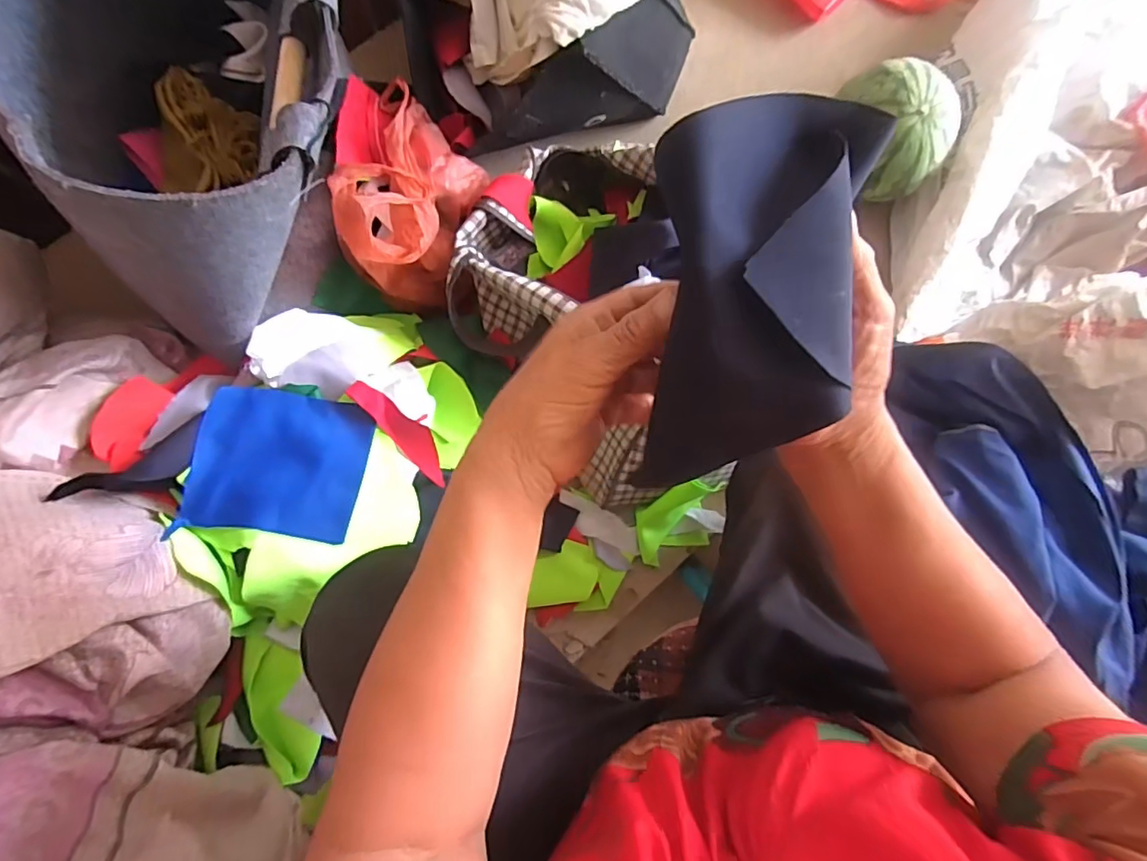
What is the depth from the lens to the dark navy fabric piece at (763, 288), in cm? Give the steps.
Opposite edges: (773, 94), (753, 455)
Physical span parallel to the image plane ≈ 15.4 cm
Span in the image = sqrt((773 - 753)^2 + (455 - 94)^2) = 362 px
Focal length ≈ 550 px
Depth = focal length * physical span / span in the image = 550 * 15.4 / 362 = 23.4 cm
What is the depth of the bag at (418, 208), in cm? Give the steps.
Opposite edges: (402, 79), (402, 309)
Physical span parallel to the image plane ≈ 28.7 cm
Span in the image = 309 - 79 = 230 px
Depth = focal length * physical span / span in the image = 550 * 28.7 / 230 = 68.6 cm
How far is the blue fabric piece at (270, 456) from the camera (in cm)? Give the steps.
Opposite edges: (167, 534), (373, 423)
Physical span parallel to the image plane ≈ 24.0 cm
Span in the image = sqrt((373 - 167)^2 + (534 - 423)^2) = 234 px
Depth = focal length * physical span / span in the image = 550 * 24.0 / 234 = 56.4 cm
